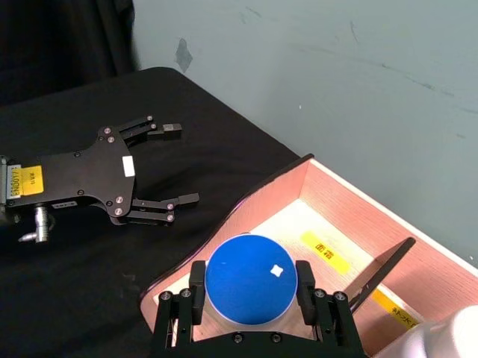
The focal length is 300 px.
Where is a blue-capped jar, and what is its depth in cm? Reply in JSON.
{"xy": [251, 280], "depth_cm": 14.7}
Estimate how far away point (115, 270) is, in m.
0.332
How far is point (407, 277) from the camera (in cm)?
24.3
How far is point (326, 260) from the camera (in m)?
0.260
